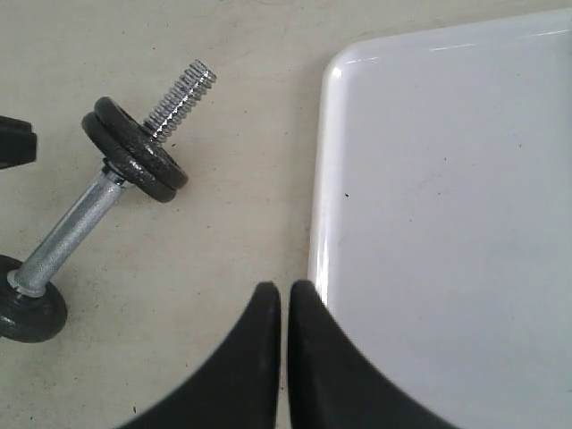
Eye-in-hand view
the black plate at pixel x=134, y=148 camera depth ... 306 mm.
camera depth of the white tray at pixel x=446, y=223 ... 299 mm.
